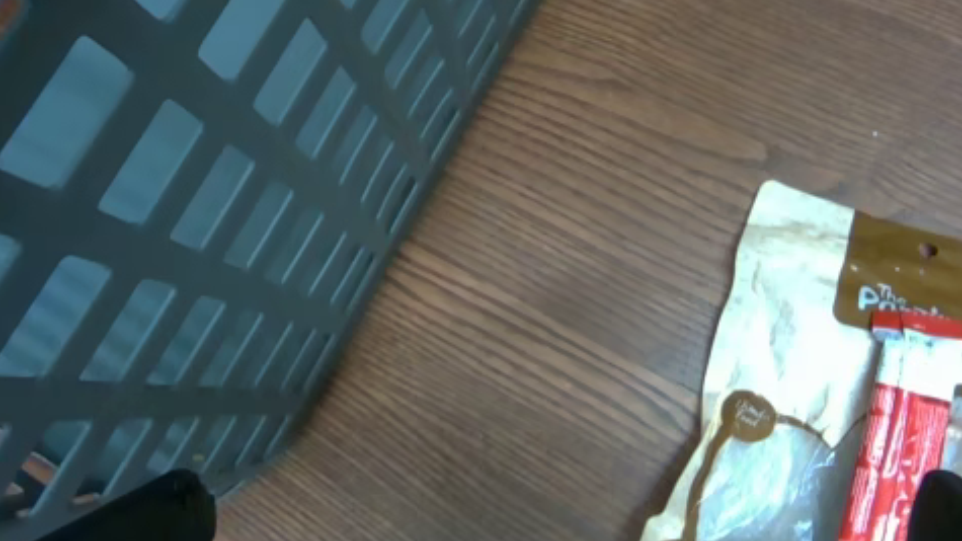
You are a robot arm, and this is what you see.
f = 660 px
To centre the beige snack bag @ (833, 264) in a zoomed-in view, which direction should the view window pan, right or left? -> right
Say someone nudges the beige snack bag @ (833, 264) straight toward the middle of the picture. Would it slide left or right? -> left
